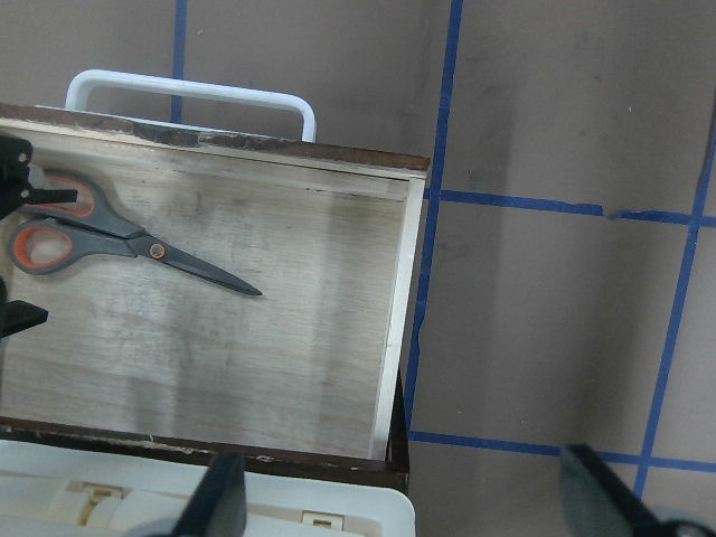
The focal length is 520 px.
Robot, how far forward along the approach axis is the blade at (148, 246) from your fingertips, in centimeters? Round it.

23 cm from the fingertips.

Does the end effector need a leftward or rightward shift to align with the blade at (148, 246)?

Should be left.

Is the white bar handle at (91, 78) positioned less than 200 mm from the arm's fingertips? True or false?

False.

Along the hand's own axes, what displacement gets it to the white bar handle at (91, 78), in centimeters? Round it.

You'd move 19 cm left, 17 cm up and 20 cm forward.

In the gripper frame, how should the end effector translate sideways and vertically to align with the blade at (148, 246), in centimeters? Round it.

To center the blade at (148, 246) on the tool axis, the gripper moves 17 cm left and 5 cm up.

